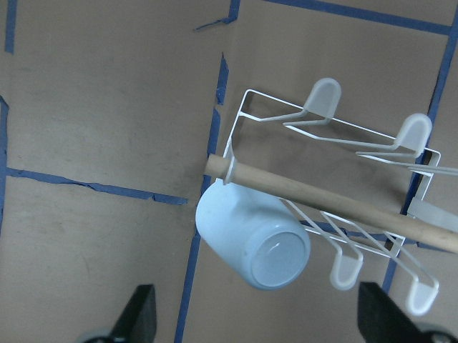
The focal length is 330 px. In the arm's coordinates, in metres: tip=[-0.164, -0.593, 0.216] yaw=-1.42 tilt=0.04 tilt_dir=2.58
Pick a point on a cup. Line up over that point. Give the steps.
Cup: pixel (244, 223)
Going straight down, the gripper lands at: (251, 246)
Offset right in the image ≈ -0.004 m
Offset up in the image ≈ 0.011 m
Image right, in the arm's axes = (cos(yaw), sin(yaw)) = (cos(-1.42), sin(-1.42)) = (0.150, -0.989)
Image up, in the arm's axes = (-sin(yaw), cos(yaw)) = (0.989, 0.150)
Move = offset right · image right + offset up · image up = -0.004 · (0.150, -0.989) + 0.011 · (0.989, 0.150) = (0.010, 0.006) m
Target = tip + move = (-0.164, -0.593) + (0.010, 0.006) = (-0.154, -0.587) m
Length of the move = √(0.010² + 0.006²) = 0.012 m
Lined up already (within 0.02 m)? 0.012 < 0.02, so yes
